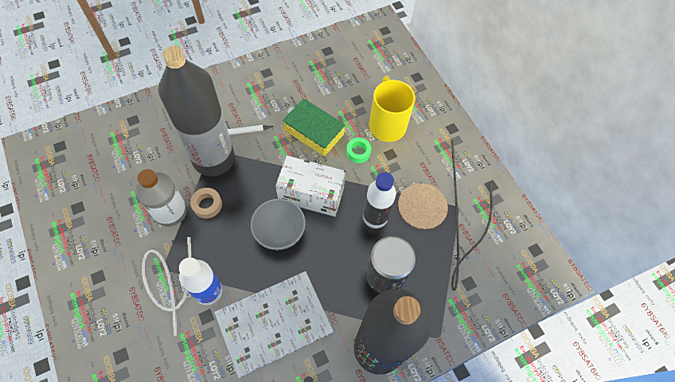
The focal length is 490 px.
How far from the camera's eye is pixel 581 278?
92.7 centimetres

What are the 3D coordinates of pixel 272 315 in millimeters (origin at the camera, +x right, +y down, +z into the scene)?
(-114, 219, 867)

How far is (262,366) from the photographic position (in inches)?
33.04

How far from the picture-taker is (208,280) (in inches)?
31.27

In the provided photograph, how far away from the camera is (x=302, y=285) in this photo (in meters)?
0.892

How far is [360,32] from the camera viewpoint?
1173mm

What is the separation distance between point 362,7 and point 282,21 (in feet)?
1.142

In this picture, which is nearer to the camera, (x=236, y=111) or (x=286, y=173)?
(x=286, y=173)

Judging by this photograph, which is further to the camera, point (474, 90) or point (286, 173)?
point (474, 90)

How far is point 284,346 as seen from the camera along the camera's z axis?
0.845m

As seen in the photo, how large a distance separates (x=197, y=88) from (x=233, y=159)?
0.249 metres

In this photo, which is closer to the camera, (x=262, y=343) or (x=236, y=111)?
(x=262, y=343)

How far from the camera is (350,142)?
3.340 feet

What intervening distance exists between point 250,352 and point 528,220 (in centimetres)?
58.5

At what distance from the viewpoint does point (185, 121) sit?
2.678ft

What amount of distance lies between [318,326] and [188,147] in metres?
0.400

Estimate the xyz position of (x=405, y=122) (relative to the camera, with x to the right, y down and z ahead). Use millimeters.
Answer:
(137, -139, 995)
